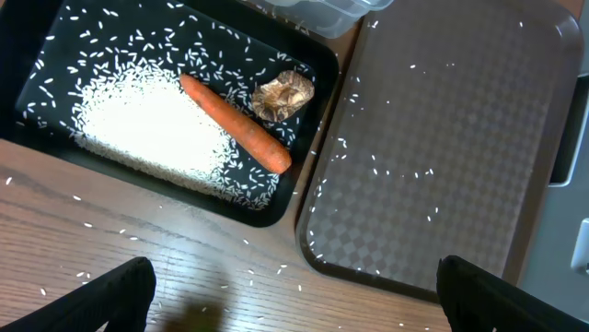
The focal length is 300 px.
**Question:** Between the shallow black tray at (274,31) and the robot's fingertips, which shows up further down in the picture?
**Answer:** The robot's fingertips

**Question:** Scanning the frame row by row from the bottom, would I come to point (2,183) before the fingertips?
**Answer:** No

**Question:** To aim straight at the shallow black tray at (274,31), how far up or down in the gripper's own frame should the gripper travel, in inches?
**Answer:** Up 2.4 inches

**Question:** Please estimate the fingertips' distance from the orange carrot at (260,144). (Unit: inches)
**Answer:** 8.0 inches

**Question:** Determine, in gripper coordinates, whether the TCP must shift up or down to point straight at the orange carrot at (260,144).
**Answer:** Down

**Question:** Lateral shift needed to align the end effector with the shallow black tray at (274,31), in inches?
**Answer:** Left 0.9 inches

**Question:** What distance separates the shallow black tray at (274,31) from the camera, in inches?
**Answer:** 11.8 inches

